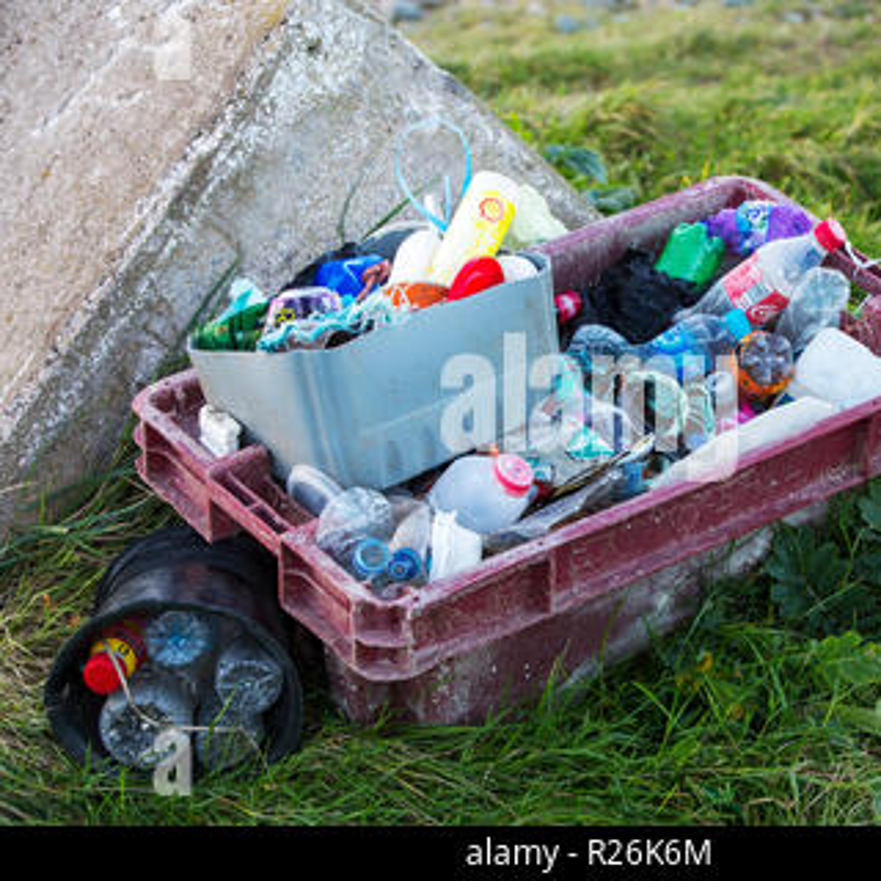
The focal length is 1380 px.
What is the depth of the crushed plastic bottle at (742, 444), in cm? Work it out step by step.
Edges: (651, 490), (815, 397)
Physical span ≈ 38.0 cm
Span in the image = sqrt((815 - 651)^2 + (490 - 397)^2) = 189 px
Depth = focal length * physical span / span in the image = 1380 * 38.0 / 189 = 277.5 cm
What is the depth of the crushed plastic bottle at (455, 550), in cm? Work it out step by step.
Edges: (441, 511), (441, 580)
Physical span ≈ 12.7 cm
Span in the image = 580 - 511 = 69 px
Depth = focal length * physical span / span in the image = 1380 * 12.7 / 69 = 254.0 cm
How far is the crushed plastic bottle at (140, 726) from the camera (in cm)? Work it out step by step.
Edges: (175, 677), (109, 758)
Physical span ≈ 20.2 cm
Span in the image = sqrt((175 - 109)^2 + (758 - 677)^2) = 104 px
Depth = focal length * physical span / span in the image = 1380 * 20.2 / 104 = 268.0 cm
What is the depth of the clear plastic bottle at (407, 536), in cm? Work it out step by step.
Edges: (415, 500), (408, 579)
Physical span ≈ 14.6 cm
Span in the image = sqrt((415 - 408)^2 + (579 - 500)^2) = 79 px
Depth = focal length * physical span / span in the image = 1380 * 14.6 / 79 = 255.0 cm
